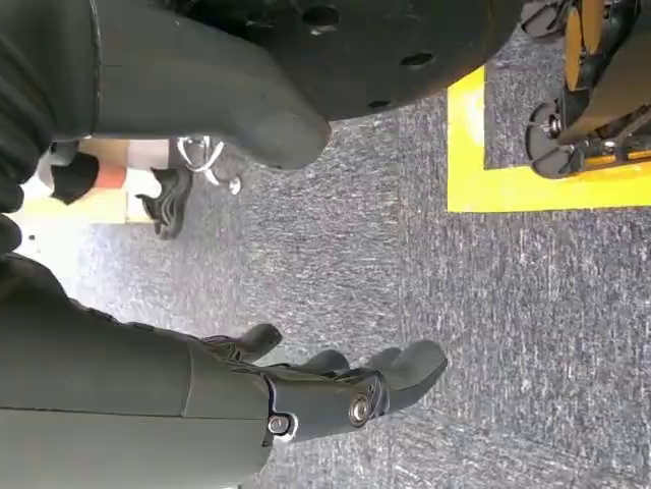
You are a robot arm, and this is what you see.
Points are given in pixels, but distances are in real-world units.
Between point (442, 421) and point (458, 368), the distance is 9.5 cm.
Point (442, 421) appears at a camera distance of 69.5 cm.
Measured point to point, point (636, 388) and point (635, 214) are 20.0 cm apart.
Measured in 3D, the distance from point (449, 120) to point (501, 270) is 24.6 cm.
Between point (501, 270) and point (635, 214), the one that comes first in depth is point (635, 214).
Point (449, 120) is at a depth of 68.6 cm.
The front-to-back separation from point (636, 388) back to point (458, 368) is 17.4 cm.
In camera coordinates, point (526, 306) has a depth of 59.5 cm.
